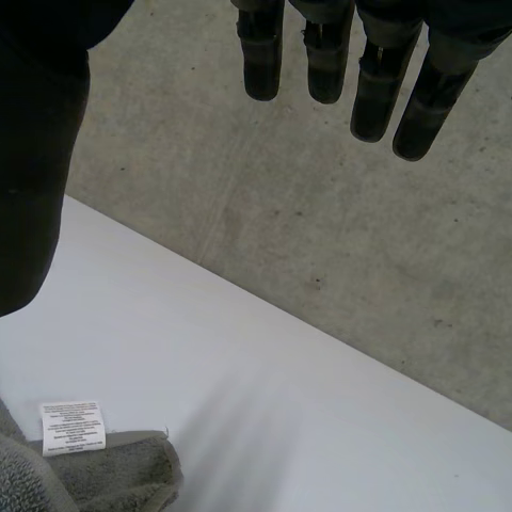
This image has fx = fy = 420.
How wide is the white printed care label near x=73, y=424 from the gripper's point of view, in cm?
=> About 4 centimeters.
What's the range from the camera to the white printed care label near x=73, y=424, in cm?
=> About 32 centimeters from the camera.
